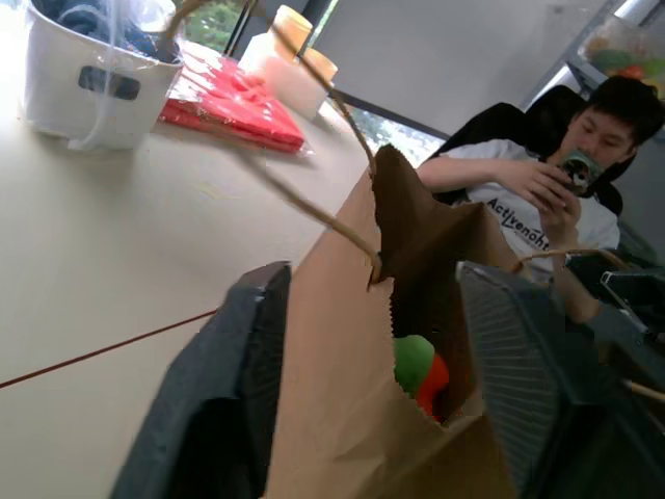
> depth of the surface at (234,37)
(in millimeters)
1063 mm
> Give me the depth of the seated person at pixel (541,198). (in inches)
29.4 in
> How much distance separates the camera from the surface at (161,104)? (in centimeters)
33.9 cm
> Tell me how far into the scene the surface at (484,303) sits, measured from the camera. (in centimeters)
8.9 cm
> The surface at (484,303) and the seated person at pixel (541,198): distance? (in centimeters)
75.4 cm
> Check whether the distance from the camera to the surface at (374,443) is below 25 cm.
yep
